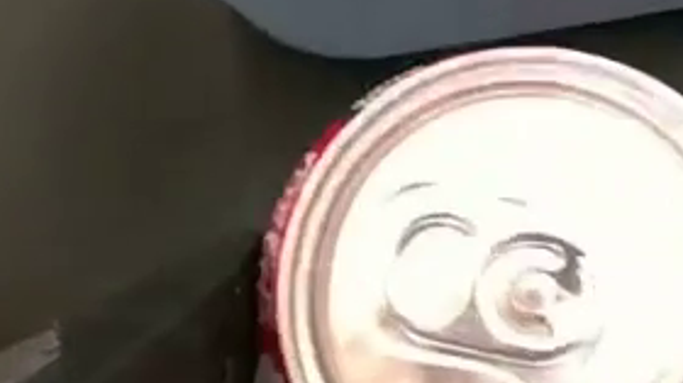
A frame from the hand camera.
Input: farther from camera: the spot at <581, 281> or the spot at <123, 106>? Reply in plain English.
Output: In this photo, of the spot at <581, 281> and the spot at <123, 106>, the more distant one is the spot at <123, 106>.
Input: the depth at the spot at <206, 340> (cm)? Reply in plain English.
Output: The camera's distance to the spot at <206, 340> comes out to 8.9 cm.
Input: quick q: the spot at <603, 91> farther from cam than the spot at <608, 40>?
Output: No
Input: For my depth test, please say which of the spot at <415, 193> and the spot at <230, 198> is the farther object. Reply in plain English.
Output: In this photo, of the spot at <415, 193> and the spot at <230, 198>, the more distant one is the spot at <230, 198>.
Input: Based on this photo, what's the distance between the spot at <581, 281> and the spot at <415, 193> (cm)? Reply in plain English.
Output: The real-world distance between the spot at <581, 281> and the spot at <415, 193> is approximately 2.0 cm.
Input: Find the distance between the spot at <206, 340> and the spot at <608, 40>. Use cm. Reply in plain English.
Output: The segment joining the spot at <206, 340> and the spot at <608, 40> has a length of 15.8 cm.
